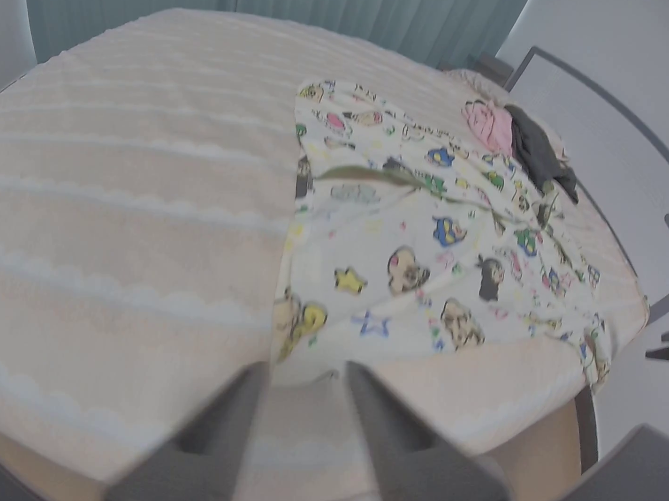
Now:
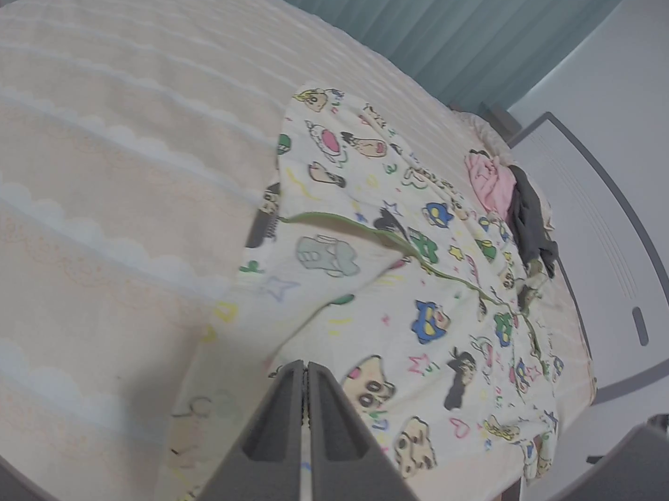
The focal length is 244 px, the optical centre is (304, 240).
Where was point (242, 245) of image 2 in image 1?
[293, 197]
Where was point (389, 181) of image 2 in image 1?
[391, 140]
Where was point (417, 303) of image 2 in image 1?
[434, 219]
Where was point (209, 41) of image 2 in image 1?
[215, 69]
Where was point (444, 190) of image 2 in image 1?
[441, 138]
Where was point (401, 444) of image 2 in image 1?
[448, 319]
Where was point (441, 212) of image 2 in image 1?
[443, 155]
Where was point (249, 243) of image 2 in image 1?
[297, 195]
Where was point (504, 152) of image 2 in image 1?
[501, 96]
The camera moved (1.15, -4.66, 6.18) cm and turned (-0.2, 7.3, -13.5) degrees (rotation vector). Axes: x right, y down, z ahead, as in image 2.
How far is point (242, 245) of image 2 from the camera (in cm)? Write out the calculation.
Same point in image 1: (293, 197)
Lens distortion: small
With the camera's turn undone = (293, 197) rotated by (0.2, -7.3, 13.5) degrees = (272, 191)
Shift in y = 191 - 245 = -54 px
Pixels from centre = 191 - 240 = -49 px
Depth = (focal length · move down - pixels from centre · move ahead) / shift = (244 · (-4.66) - (-49) · 6.18) / (-54) = (-1137.04 - (-302.82)) / (-54) = -834.22 / (-54) = 15.4 cm
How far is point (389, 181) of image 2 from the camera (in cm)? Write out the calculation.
Same point in image 1: (391, 140)
Lens distortion: too large to triangulate
Depth ≈ 28.8 cm
